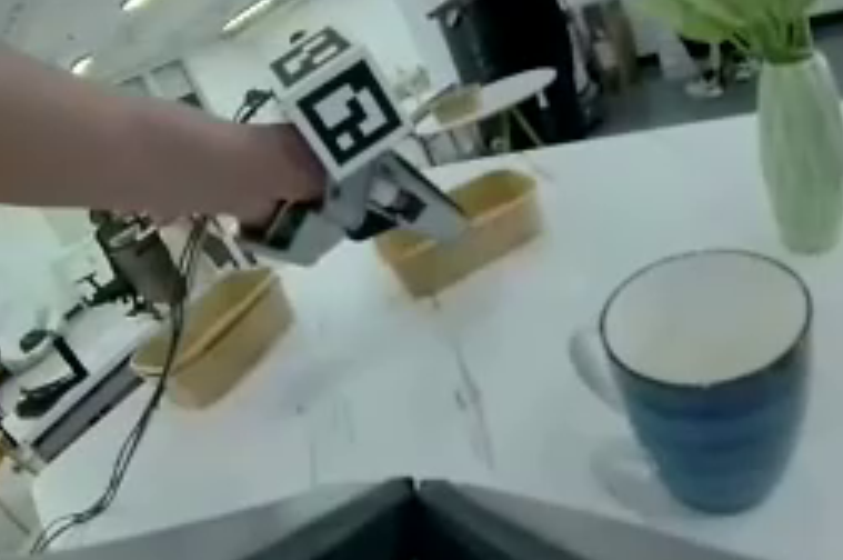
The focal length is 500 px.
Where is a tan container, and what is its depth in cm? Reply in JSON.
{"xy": [508, 221], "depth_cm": 45.8}
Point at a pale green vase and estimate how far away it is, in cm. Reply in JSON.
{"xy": [804, 155], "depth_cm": 25.6}
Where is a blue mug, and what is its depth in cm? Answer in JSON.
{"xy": [694, 351], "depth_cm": 15.4}
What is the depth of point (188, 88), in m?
4.942
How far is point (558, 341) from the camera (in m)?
0.329
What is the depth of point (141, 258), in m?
3.596
